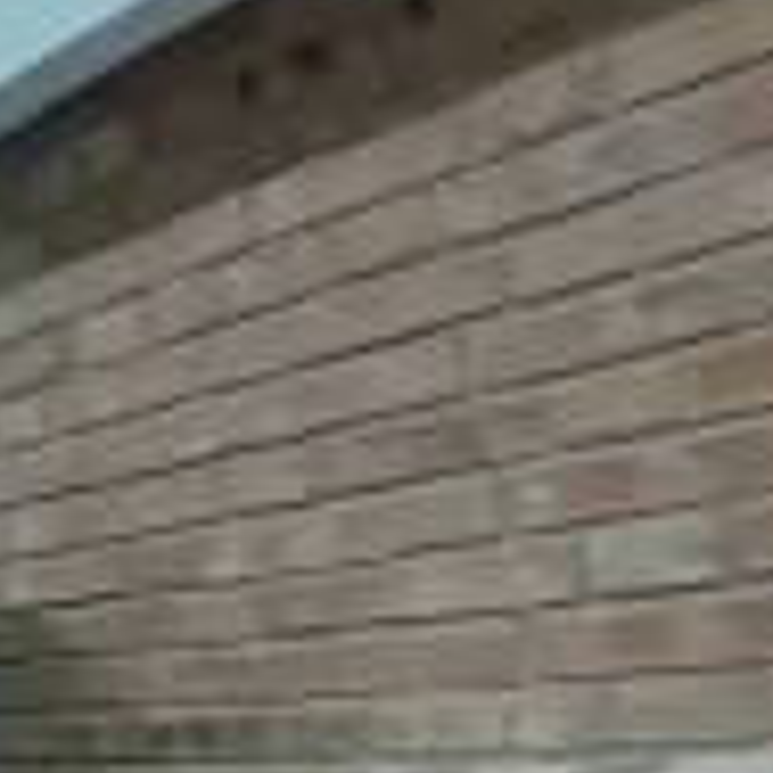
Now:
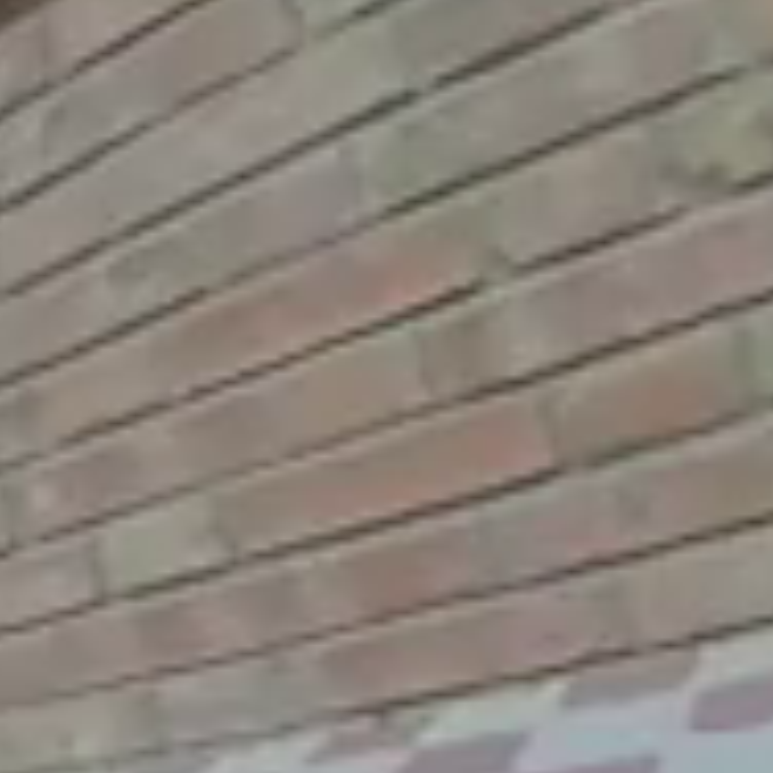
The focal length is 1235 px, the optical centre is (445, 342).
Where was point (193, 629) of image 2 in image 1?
[670, 636]
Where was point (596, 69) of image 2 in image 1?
out of view
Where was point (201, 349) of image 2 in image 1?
[730, 379]
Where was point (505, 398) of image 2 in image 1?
out of view
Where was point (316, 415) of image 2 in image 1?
out of view
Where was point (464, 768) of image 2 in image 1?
out of view
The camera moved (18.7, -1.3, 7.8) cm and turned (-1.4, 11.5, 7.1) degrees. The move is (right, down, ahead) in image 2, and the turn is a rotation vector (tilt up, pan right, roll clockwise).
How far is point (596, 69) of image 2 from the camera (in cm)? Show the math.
Match in image 1: out of view, so can't triangulate
Depth ~ 67.5 cm
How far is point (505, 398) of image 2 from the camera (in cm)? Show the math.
Match in image 1: out of view, so can't triangulate
Depth ~ 72.8 cm
